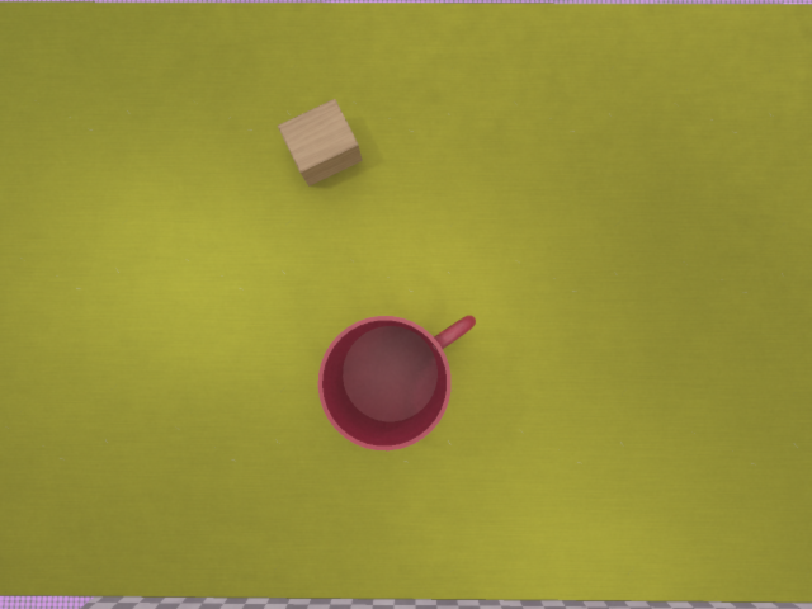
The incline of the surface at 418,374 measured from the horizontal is 0 deg.
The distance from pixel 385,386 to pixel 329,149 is 8 inches.
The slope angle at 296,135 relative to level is 0 deg.
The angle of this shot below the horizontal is 85 deg.
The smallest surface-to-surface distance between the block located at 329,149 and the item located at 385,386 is 6 inches.
